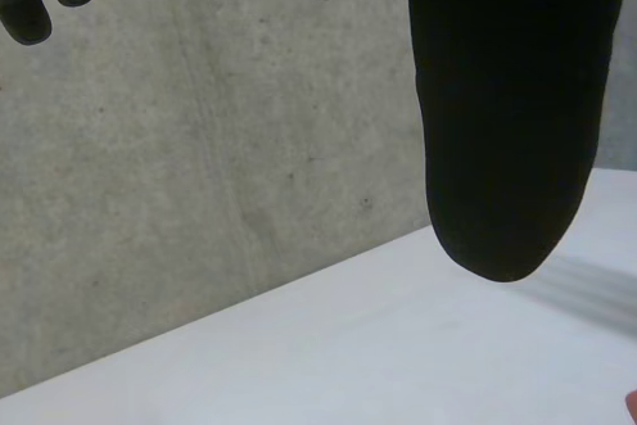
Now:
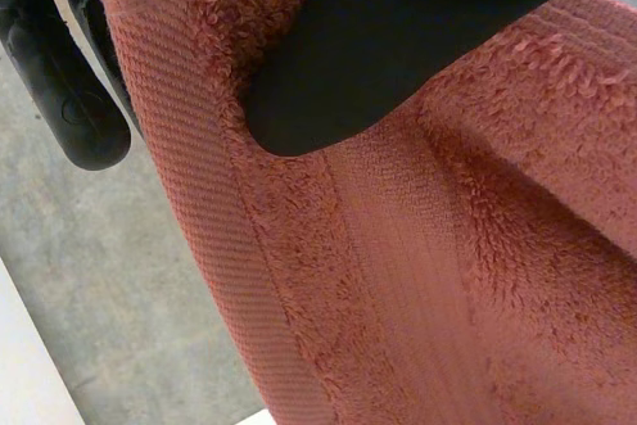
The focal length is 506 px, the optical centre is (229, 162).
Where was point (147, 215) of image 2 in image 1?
out of view
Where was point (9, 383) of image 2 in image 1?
out of view
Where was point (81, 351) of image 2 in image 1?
out of view
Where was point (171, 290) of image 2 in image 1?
out of view
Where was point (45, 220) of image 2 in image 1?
out of view
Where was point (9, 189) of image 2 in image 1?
out of view
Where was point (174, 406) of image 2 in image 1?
out of view
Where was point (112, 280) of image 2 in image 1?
out of view
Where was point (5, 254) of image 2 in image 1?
out of view
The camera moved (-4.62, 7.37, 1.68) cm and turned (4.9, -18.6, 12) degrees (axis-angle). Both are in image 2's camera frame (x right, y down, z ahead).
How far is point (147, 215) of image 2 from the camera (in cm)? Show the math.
Match in image 1: out of view, so can't triangulate
Depth ≈ 65.8 cm
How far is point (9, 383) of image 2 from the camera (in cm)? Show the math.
Match in image 1: out of view, so can't triangulate
Depth ≈ 52.8 cm
